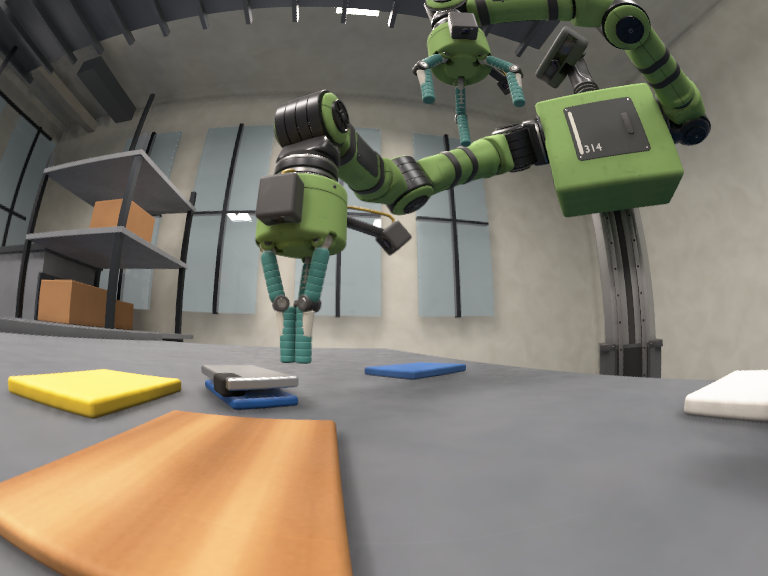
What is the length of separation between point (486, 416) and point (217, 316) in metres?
4.326

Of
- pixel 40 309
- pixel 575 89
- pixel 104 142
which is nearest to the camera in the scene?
pixel 575 89

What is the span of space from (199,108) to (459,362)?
5814mm

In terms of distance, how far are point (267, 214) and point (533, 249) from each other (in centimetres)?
523.0

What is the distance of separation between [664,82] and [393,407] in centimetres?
66.8

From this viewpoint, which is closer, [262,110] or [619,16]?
[619,16]

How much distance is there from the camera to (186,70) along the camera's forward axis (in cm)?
355.2

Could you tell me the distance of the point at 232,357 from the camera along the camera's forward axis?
0.678 meters

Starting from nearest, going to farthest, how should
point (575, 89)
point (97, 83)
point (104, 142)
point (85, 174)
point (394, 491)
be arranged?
point (394, 491), point (575, 89), point (85, 174), point (97, 83), point (104, 142)

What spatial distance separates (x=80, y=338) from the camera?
794 mm

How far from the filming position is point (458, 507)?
0.075 metres

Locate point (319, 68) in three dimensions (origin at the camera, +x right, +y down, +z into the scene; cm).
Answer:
(-96.8, -329.4, 402.7)

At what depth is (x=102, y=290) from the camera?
2.305 m

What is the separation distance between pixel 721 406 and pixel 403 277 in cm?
427.9

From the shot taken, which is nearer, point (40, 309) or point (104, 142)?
point (40, 309)

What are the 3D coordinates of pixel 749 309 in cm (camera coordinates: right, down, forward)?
(421.5, 24.8, 199.3)

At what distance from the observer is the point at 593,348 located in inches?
186.36

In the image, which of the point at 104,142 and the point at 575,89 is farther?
the point at 104,142

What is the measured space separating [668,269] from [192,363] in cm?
519.9

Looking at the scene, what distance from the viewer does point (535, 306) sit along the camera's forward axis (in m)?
4.640

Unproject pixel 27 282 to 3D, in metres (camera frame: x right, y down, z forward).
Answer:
(-4.232, -0.065, 2.154)

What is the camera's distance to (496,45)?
346.0cm

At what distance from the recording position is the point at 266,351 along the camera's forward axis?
1070 millimetres
